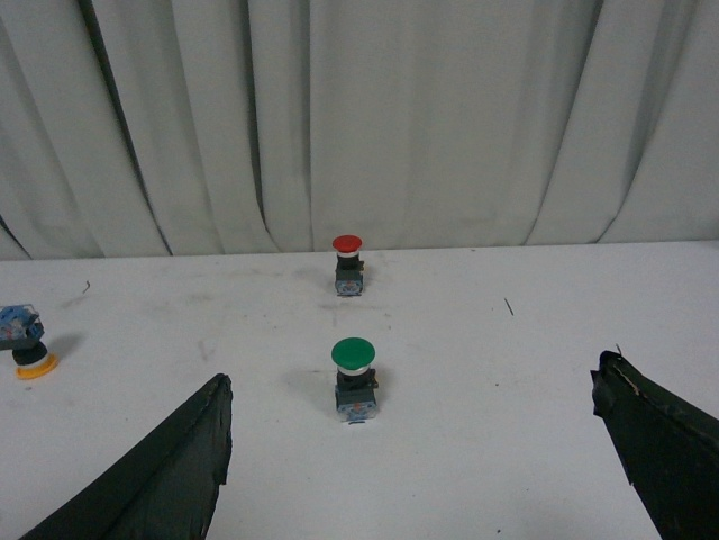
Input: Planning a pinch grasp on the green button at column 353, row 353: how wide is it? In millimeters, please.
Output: 38 mm.
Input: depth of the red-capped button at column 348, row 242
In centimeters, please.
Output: 57.6 cm.
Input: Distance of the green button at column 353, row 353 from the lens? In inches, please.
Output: 15.5 in.
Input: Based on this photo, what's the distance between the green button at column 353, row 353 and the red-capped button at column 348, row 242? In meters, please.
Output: 0.214 m.
